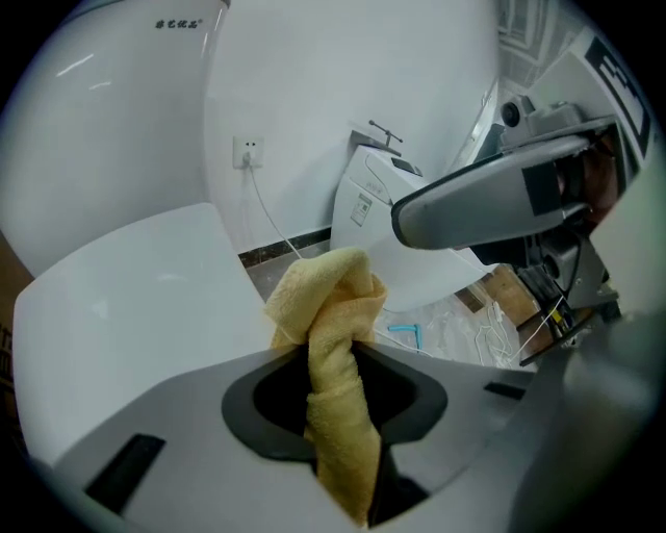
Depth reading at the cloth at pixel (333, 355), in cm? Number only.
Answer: 7.3
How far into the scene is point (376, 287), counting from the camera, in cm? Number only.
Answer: 10.7
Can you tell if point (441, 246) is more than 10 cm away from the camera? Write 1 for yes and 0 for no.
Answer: 0
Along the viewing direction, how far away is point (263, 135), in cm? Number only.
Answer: 33.7
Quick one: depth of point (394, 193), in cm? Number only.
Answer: 42.8
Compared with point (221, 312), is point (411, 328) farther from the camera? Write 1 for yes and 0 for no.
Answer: 1
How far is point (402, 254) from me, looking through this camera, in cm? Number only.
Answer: 49.8
